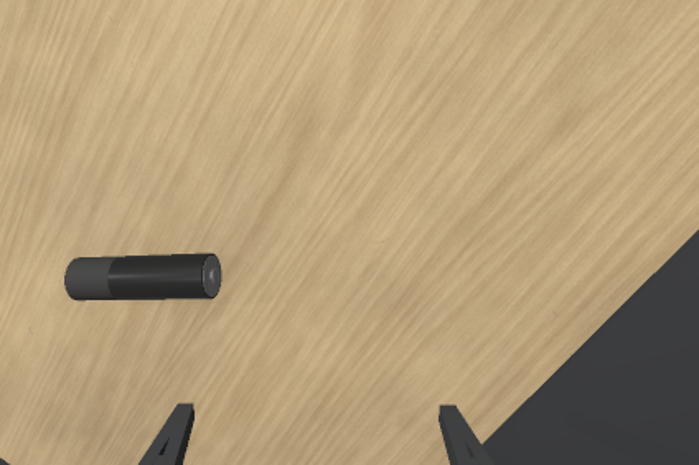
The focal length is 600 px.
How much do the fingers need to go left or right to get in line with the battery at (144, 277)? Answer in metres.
0.054 metres to the left

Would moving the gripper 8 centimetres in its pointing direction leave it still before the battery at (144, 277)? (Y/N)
N

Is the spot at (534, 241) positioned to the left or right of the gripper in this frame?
Right

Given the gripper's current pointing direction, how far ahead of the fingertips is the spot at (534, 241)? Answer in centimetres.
About 1.9 centimetres

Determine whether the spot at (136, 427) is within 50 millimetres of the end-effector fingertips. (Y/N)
N

